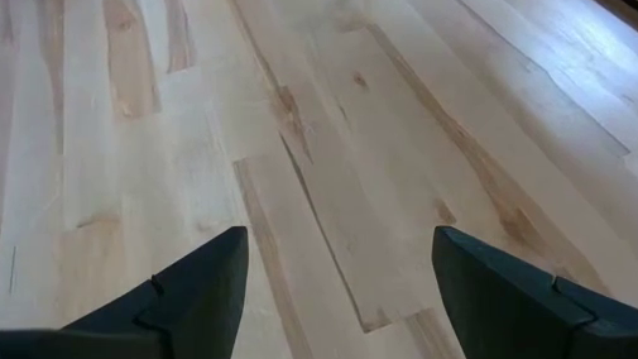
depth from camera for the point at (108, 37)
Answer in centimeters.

~42.3 cm.

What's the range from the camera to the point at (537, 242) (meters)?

~0.266 m.

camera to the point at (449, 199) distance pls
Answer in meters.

~0.288 m.

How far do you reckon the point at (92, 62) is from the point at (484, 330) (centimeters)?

~43.6 cm.

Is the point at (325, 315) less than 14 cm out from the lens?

No.

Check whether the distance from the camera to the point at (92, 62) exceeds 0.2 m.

Yes.

